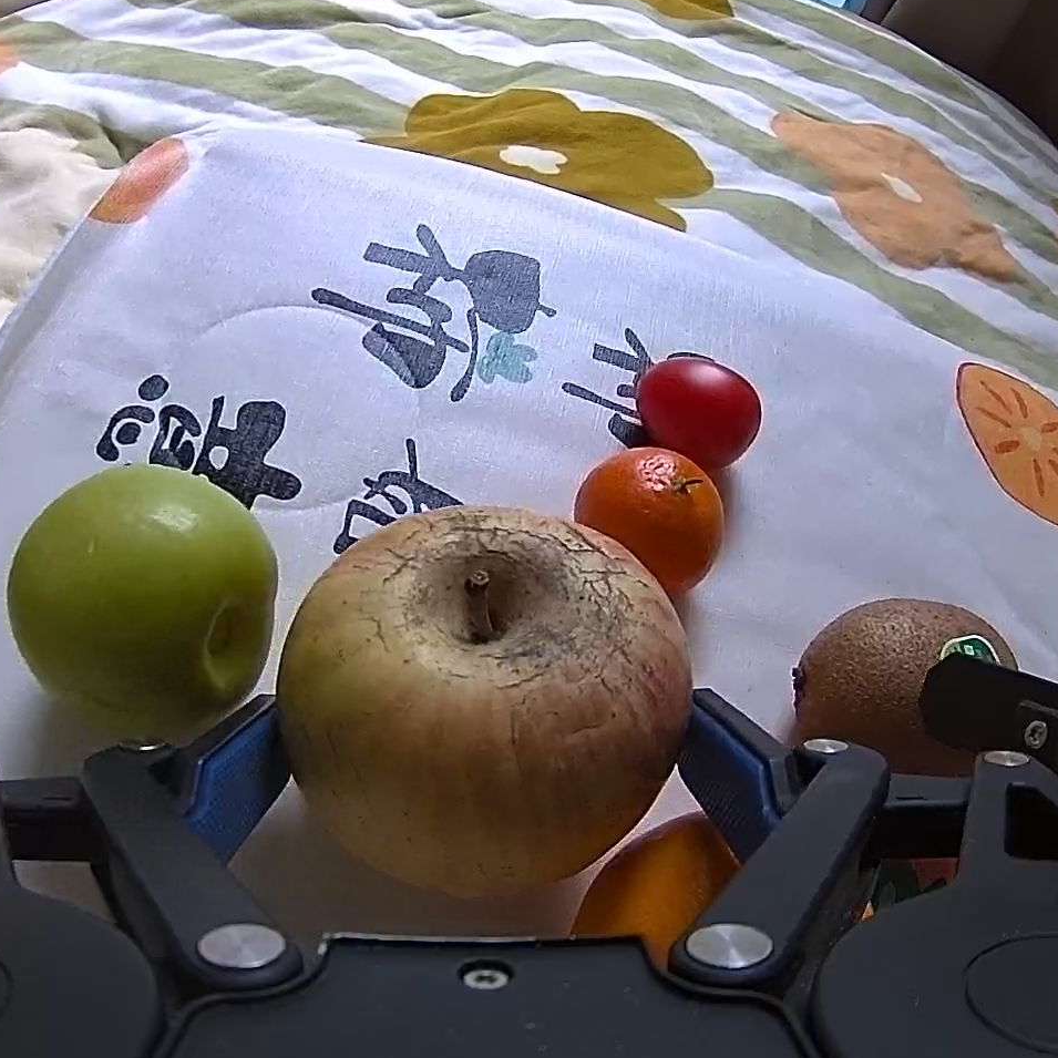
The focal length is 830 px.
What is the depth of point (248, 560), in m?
0.143
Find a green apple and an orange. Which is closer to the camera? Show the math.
Green apple: pixel (145, 581), depth ≈ 13.2 cm
Orange: pixel (650, 500), depth ≈ 18.7 cm
Compare the depths: 13.2 < 18.7
Answer: green apple
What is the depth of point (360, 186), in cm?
26.6
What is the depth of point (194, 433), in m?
0.202
